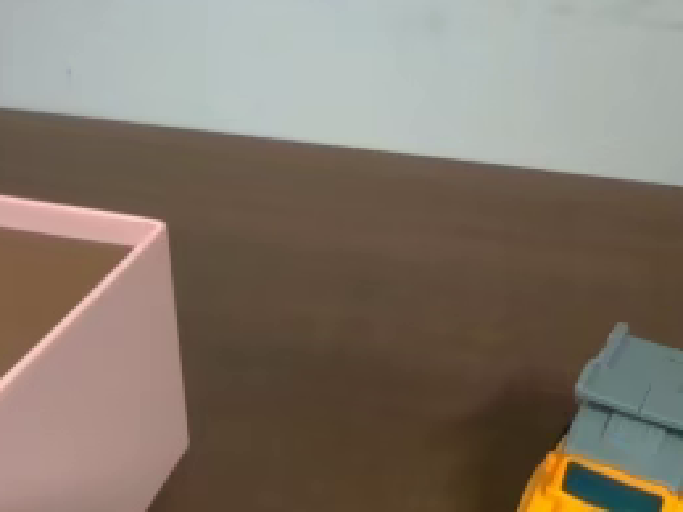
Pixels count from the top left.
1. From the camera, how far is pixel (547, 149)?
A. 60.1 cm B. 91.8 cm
A
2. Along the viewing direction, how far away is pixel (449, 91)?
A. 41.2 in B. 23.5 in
B
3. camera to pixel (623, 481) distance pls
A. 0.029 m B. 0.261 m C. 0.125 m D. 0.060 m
B
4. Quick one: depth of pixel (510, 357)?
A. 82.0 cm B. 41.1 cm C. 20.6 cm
B
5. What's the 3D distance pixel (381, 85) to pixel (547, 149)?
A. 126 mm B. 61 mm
A
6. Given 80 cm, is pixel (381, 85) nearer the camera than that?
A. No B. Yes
B
